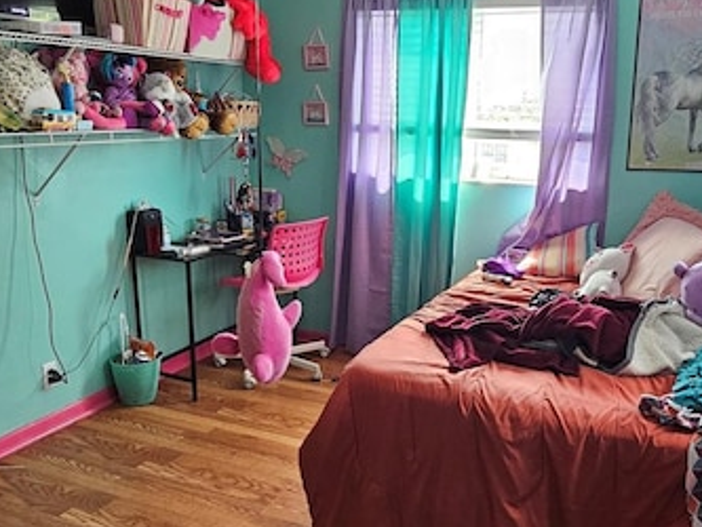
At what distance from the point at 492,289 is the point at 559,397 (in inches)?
49.9

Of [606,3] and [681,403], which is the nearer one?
[681,403]

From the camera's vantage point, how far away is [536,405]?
1.91m

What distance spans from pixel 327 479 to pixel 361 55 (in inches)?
102

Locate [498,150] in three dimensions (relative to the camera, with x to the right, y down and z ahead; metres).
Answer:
(0.86, -0.64, 3.87)

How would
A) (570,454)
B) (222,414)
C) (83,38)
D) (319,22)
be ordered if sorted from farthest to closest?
1. (319,22)
2. (222,414)
3. (83,38)
4. (570,454)

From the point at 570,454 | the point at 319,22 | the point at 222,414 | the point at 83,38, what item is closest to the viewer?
the point at 570,454

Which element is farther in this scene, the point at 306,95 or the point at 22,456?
the point at 306,95

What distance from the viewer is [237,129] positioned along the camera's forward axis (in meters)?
4.00

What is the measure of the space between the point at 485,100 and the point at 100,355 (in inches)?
98.3

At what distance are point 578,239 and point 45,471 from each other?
275 centimetres

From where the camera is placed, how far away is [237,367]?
3.98 meters

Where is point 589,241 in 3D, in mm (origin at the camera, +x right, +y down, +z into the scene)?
(1275, -115, 3540)

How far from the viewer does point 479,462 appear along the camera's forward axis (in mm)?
1961

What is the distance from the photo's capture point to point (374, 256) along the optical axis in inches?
161

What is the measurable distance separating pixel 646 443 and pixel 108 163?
8.92 ft

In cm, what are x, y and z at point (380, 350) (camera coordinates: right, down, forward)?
(10, 30, 225)

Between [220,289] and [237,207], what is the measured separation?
1.74 feet

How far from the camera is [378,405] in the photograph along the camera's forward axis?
2.07 meters

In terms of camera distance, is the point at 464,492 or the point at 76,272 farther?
the point at 76,272

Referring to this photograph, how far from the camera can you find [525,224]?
12.1 ft

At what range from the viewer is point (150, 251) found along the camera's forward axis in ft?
11.6

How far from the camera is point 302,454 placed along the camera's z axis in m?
2.16
